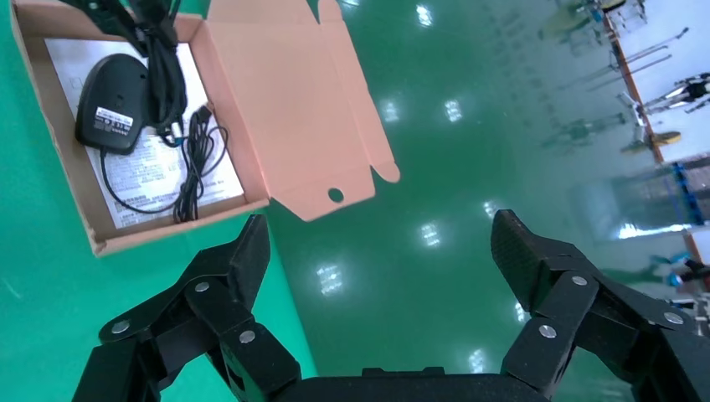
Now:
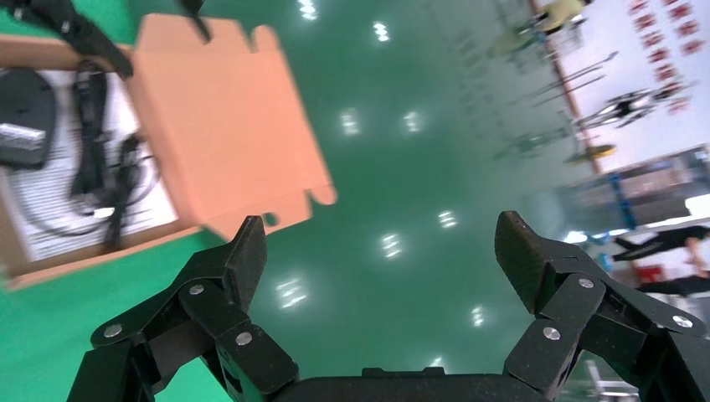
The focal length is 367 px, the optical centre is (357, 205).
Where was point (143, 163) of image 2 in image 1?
[214, 135]
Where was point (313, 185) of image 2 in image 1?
[377, 161]
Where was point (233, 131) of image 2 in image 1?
[298, 104]
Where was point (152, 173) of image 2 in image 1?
[223, 145]
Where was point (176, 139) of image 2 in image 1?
[245, 111]
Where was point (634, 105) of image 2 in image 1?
[706, 88]
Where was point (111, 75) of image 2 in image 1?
[183, 46]
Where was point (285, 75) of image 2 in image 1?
[348, 49]
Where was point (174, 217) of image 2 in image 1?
[242, 190]
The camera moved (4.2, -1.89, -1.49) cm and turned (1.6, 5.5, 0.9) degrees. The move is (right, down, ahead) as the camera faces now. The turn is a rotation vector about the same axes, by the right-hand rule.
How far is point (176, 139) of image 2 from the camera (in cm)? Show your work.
In image 1: (245, 111)
Lens distortion: small
With the camera's turn undone = (245, 111) rotated by (-1.6, -5.5, -0.9) degrees = (205, 121)
Parallax in x = 205 − 176 = 29 px
Pixels from centre = 205 − 357 = -152 px
Depth = (focal length × move right − pixels from centre × move ahead) ÷ parallax = (367 × 4.2 − (-152) × (-1.49)) ÷ 29 = (1541.4 − 226.48) ÷ 29 = 1314.92 ÷ 29 = 45.3 cm
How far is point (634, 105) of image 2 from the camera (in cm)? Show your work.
In image 1: (706, 88)
Lens distortion: small
With the camera's turn undone = (706, 88) rotated by (-1.6, -5.5, -0.9) degrees = (640, 103)
Parallax in x = 640 − 634 = 6 px, too small to triangulate
Depth by eye ≈ 401.3 cm
